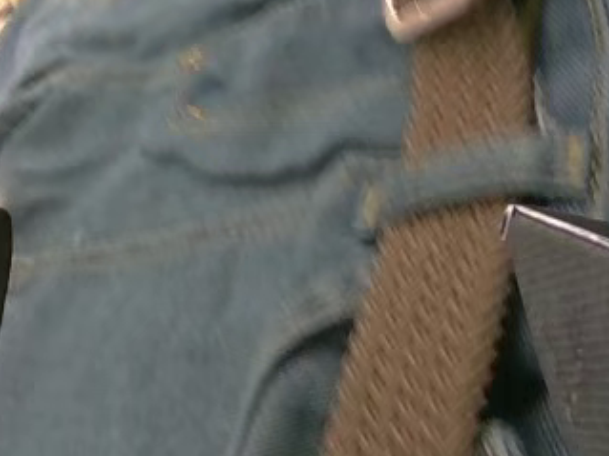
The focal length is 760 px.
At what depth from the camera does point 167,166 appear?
0.970 ft

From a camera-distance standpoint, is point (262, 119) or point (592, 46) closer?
point (592, 46)

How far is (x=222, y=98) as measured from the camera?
0.938ft

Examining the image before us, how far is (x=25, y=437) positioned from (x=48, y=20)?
0.304 metres

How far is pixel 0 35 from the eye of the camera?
0.525m

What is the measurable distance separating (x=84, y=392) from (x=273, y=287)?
0.093 meters

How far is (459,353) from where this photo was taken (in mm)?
150

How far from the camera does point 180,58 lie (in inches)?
12.63

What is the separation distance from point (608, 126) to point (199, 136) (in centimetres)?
16.6

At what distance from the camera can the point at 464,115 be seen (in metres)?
0.184

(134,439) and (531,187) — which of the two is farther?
(134,439)

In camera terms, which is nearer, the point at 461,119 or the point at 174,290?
the point at 461,119

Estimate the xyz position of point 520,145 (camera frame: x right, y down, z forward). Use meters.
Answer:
(0.046, -0.018, 0.167)

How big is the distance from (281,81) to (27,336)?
15.1cm

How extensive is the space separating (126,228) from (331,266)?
0.120 m

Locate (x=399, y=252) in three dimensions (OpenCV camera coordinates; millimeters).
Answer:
(21, 5, 174)

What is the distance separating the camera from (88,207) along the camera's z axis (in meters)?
0.319

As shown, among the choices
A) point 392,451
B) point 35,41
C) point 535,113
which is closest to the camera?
point 392,451

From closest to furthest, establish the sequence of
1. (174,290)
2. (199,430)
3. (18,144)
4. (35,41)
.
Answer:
1. (199,430)
2. (174,290)
3. (18,144)
4. (35,41)

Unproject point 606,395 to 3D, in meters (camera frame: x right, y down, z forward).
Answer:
(0.033, 0.019, 0.089)

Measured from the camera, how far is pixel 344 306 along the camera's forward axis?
19.2cm

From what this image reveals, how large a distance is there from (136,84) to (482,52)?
192 millimetres

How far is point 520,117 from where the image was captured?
0.173 metres
